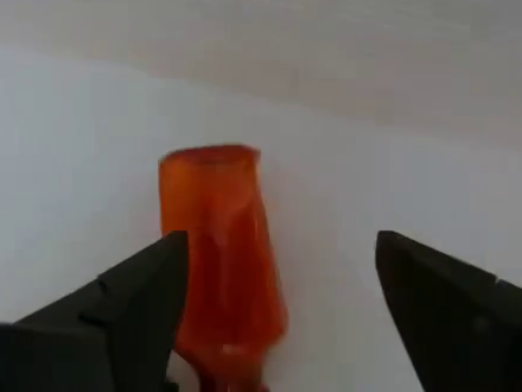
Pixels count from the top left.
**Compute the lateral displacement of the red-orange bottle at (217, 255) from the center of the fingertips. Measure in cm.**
Around 1.9 cm left.

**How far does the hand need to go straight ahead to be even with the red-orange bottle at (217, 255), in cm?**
About 0.9 cm.

